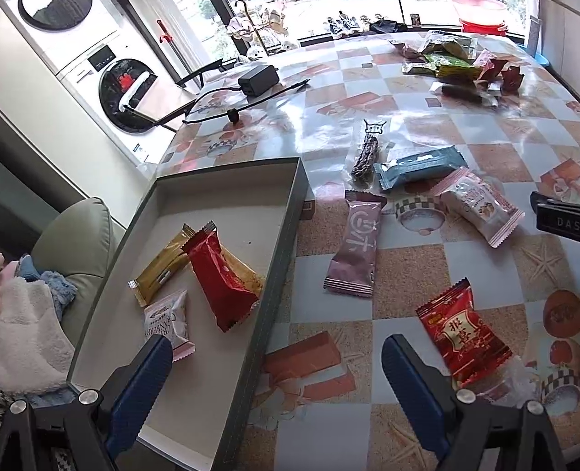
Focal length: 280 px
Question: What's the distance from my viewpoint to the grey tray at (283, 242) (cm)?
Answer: I'd say 23.0 cm.

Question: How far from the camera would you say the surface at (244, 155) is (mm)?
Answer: That's 363 mm.

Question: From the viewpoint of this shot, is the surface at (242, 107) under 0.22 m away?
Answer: Nope

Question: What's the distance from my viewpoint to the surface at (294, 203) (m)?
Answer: 0.256 m from the camera.

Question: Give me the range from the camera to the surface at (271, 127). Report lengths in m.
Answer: Looks like 0.386 m.

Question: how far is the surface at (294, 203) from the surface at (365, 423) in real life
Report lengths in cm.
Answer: approx 19.1 cm

